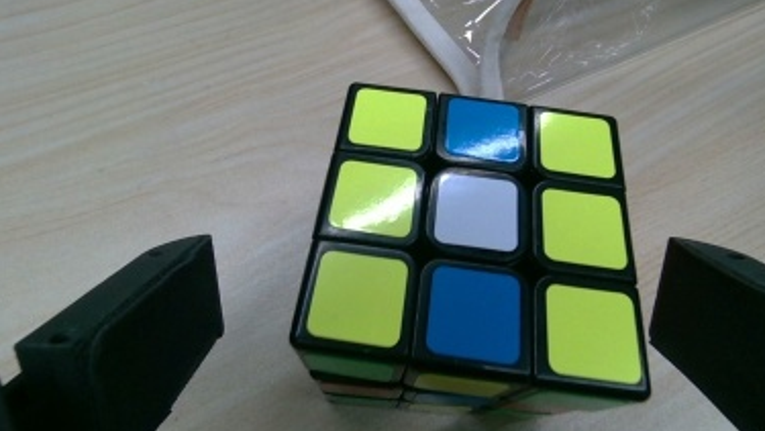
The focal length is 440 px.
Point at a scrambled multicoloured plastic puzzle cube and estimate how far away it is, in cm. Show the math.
Pixel: (470, 303)
Edges: (314, 240), (634, 266)
Size in pixels = √((634 - 314)² + (266 - 240)²) = 321 px
Physical size ≈ 5.4 cm
Distance from the camera = focal length × physical size / size in pixels = 440 × 5.4 / 321 = 7.4 cm
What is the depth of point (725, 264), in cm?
7.4
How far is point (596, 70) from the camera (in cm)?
17.6
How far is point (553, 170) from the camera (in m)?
0.083
